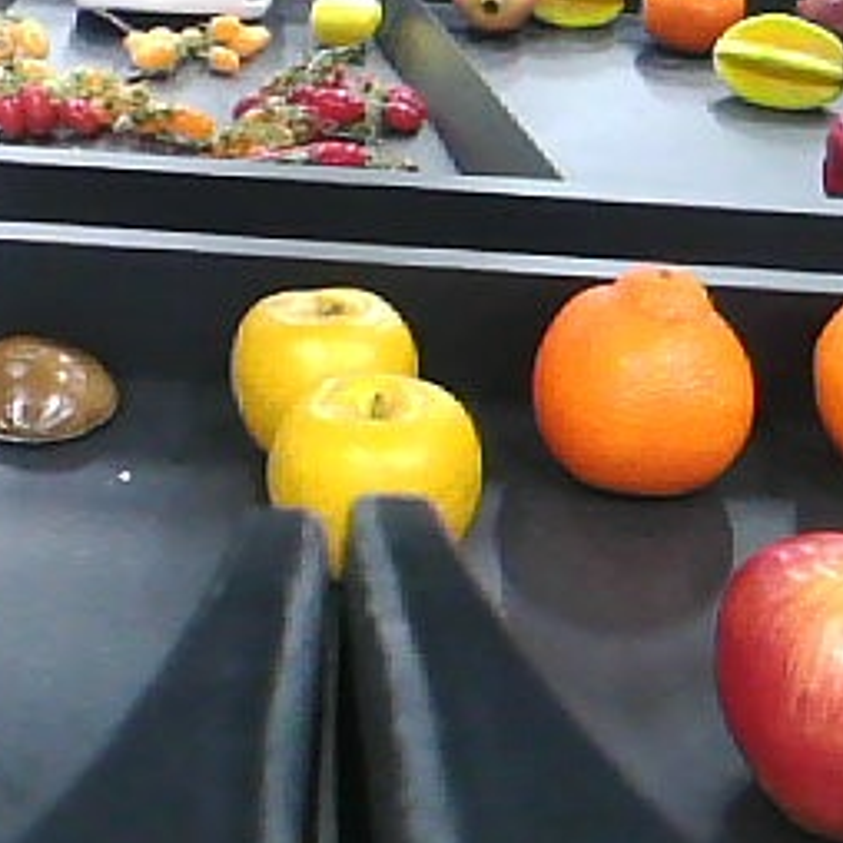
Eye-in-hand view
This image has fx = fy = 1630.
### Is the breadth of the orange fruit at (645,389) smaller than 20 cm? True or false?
true

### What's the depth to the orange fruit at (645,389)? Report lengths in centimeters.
69.0 cm

